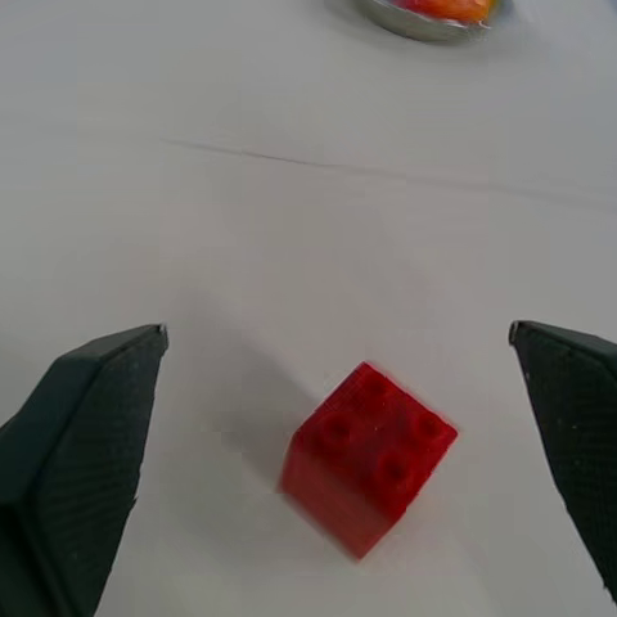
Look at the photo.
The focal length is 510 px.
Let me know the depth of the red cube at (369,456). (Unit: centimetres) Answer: Around 12.5cm.
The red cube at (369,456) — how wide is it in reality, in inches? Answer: Around 1.3in.
